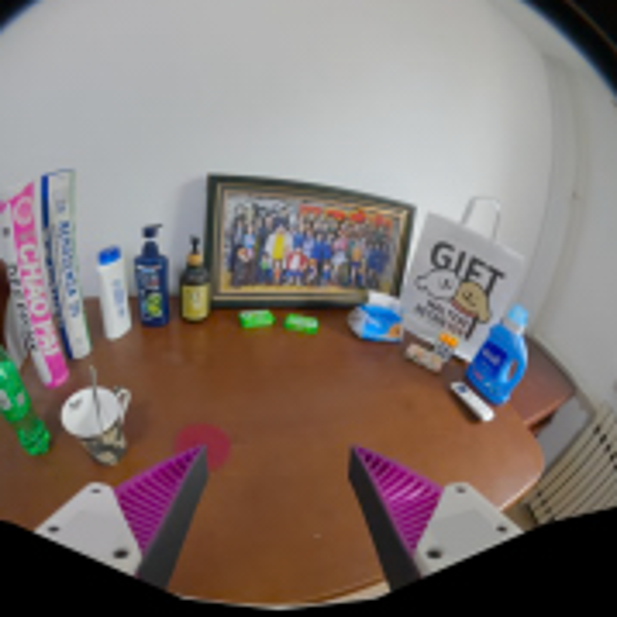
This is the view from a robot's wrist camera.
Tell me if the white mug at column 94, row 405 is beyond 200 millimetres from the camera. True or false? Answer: true
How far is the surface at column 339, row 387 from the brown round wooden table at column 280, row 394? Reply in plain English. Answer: Straight line: 127 millimetres.
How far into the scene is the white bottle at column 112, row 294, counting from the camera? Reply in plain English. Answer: Maybe 546 millimetres.
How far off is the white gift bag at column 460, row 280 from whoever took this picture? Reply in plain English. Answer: About 748 millimetres from the camera.
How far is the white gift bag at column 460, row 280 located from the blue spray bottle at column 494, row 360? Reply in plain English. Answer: They're about 231 millimetres apart.
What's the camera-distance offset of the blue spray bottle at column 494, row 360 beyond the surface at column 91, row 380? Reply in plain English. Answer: Roughly 181 millimetres farther from the camera.
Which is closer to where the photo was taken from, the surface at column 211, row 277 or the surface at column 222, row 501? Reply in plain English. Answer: That's the surface at column 222, row 501.
